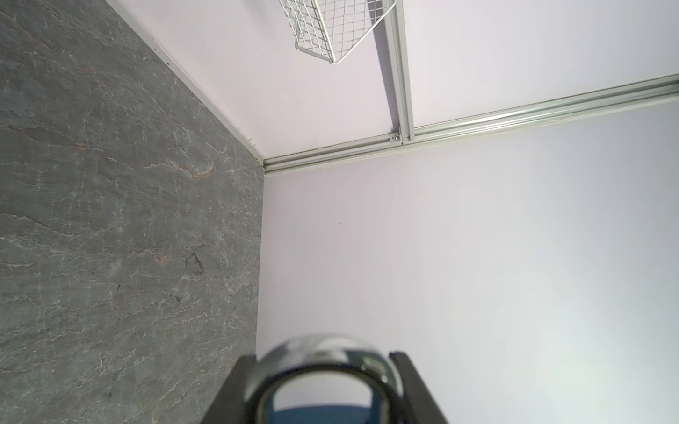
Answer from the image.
closest to cam between the point at (x=673, y=389) and the point at (x=155, y=193)? Answer: the point at (x=155, y=193)
closest to cam between the point at (x=44, y=46) and the point at (x=301, y=232)? Answer: the point at (x=44, y=46)
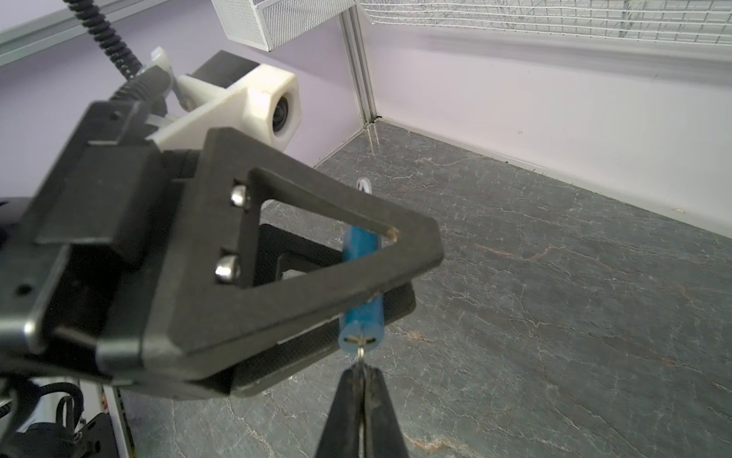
closest to cam between the point at (x=160, y=395) and the point at (x=455, y=288)? Answer: the point at (x=160, y=395)
closest to cam between the point at (x=680, y=406) and the point at (x=14, y=164)? Answer: the point at (x=680, y=406)
